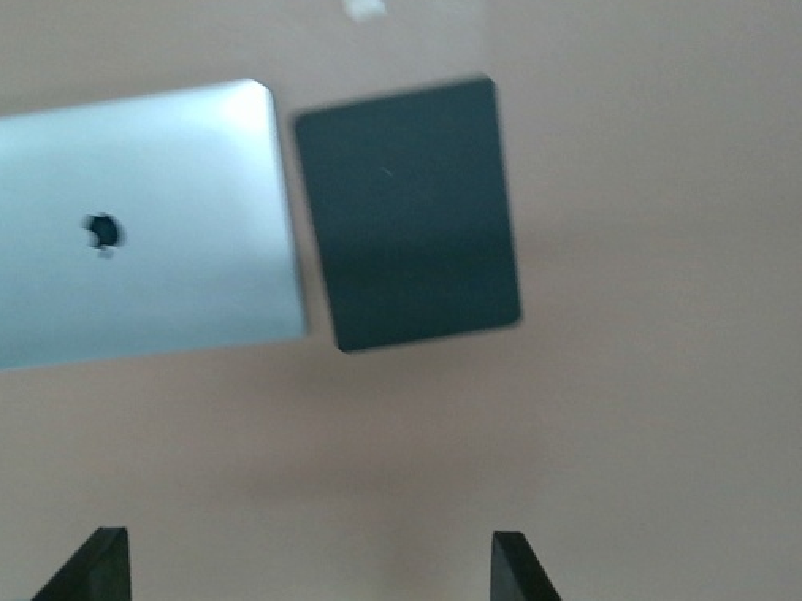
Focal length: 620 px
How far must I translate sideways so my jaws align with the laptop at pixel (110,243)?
0.19m left

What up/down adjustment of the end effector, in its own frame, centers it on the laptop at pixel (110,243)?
0.09m up

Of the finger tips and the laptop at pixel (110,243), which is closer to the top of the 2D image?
the laptop at pixel (110,243)

